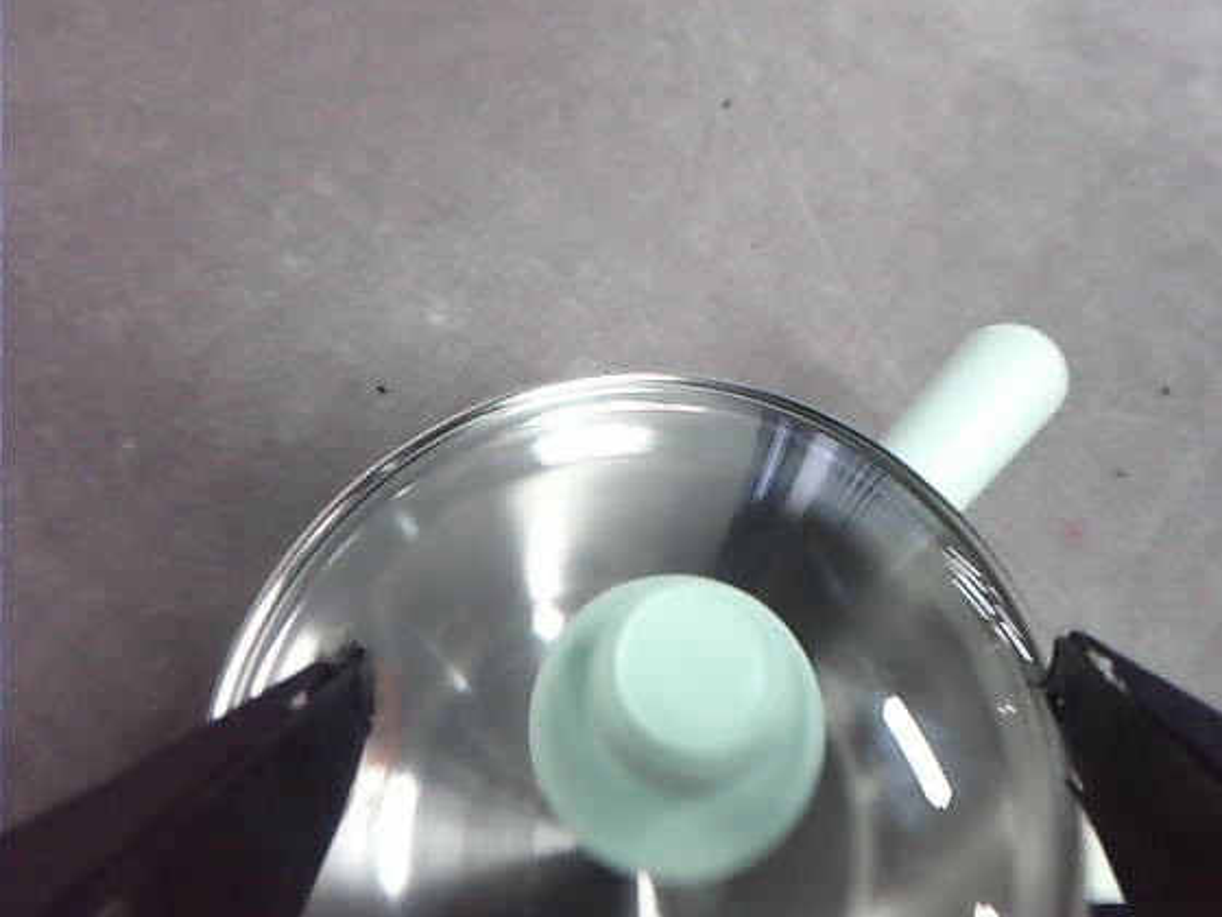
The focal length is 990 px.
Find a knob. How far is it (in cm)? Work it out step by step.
Position in the image: (679, 721)
Opposite edges: (573, 615), (781, 839)
Size in pixels = √((781 - 573)² + (839 - 615)²) = 306 px
Actual size ≈ 5.0 cm
Depth = focal length × actual size / size in pixels = 990 × 5.0 / 306 = 16.2 cm
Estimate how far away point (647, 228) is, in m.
0.438
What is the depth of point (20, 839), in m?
0.080
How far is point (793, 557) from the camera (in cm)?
20.7
